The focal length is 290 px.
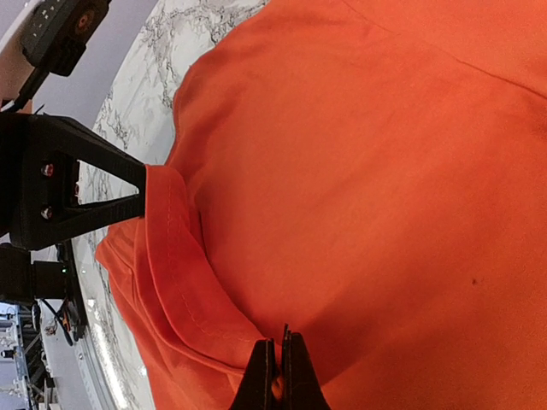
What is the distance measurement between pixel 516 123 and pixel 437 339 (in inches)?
3.42

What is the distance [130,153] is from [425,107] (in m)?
0.280

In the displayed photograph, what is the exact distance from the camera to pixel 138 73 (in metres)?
0.319

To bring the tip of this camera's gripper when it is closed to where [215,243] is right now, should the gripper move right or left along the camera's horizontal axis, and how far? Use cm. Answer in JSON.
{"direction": "left", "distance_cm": 3.1}

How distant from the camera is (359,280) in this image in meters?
0.115

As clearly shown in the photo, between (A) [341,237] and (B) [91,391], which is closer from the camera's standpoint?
(A) [341,237]

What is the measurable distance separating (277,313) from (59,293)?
414 mm

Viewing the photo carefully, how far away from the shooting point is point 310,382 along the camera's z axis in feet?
0.212

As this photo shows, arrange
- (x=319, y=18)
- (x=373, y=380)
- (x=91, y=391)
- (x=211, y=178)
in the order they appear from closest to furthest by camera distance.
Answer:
(x=373, y=380), (x=319, y=18), (x=211, y=178), (x=91, y=391)

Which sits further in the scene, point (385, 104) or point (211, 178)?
point (211, 178)

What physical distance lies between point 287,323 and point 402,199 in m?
0.077

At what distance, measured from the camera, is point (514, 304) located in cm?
7.4

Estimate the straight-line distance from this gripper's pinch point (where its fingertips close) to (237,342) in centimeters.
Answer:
4.4

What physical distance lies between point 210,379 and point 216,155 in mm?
135

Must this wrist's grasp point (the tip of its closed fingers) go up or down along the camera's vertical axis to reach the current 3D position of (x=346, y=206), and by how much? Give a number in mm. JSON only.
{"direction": "up", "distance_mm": 51}

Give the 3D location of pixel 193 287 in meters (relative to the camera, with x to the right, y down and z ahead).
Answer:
(-0.039, 0.045, 0.149)

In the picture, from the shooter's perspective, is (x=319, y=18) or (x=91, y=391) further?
(x=91, y=391)

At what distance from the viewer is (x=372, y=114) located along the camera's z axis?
121 mm

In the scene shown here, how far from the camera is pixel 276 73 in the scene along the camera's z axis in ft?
0.525

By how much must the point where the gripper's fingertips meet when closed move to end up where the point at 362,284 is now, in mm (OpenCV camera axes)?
(38, -18, 20)

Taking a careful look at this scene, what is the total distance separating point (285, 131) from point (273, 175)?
0.079ft

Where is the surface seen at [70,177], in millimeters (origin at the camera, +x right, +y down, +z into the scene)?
(-107, -14, 136)

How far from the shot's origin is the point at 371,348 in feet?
0.349

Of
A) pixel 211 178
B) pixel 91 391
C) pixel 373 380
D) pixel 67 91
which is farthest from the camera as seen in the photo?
pixel 67 91

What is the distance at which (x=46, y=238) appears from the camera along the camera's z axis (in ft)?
0.390

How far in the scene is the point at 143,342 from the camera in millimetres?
198

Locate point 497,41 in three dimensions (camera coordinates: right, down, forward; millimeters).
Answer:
(97, -68, 84)
